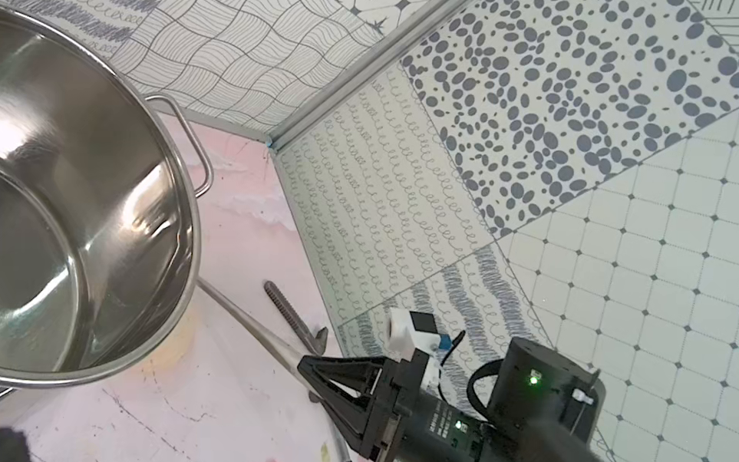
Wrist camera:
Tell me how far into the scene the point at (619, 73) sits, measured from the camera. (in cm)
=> 73.3
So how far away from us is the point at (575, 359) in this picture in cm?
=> 74.4
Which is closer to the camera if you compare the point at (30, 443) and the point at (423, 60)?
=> point at (30, 443)
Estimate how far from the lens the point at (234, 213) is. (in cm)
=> 73.6
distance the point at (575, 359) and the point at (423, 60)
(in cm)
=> 46.3
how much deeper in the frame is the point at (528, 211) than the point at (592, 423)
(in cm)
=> 34.7
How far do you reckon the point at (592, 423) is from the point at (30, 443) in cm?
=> 42.3
